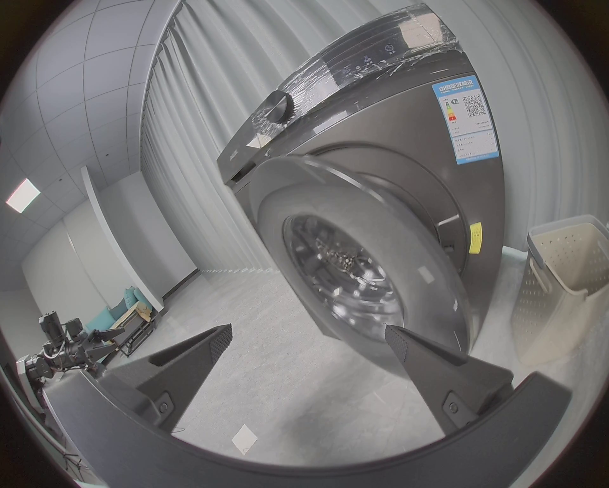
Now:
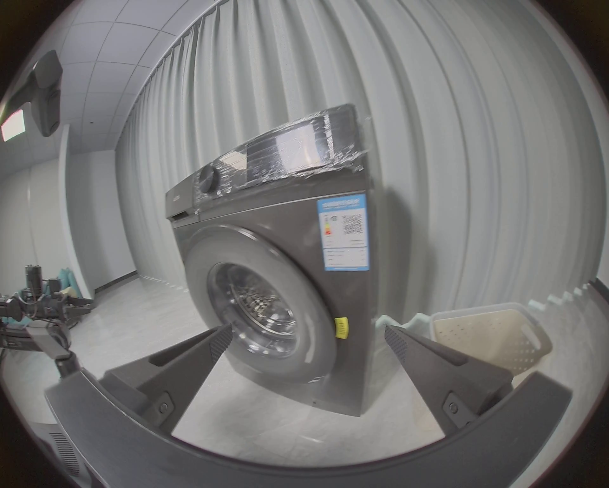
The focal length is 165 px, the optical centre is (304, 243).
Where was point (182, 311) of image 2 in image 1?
[252, 290]
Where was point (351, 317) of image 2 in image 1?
[484, 222]
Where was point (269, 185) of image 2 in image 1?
[369, 81]
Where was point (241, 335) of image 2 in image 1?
[336, 290]
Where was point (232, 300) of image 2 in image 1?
[318, 255]
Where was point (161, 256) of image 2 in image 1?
[218, 246]
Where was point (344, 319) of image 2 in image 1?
[479, 226]
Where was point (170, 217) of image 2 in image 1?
[230, 181]
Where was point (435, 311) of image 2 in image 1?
[514, 239]
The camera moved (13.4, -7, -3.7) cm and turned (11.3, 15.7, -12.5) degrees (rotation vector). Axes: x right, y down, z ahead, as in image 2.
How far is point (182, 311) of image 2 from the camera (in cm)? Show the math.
Match in image 1: (252, 290)
Lens distortion: too large to triangulate
Estimated depth ≈ 122.8 cm
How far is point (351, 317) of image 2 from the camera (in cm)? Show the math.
Match in image 1: (484, 222)
Lens distortion: too large to triangulate
Estimated depth ≈ 26.9 cm
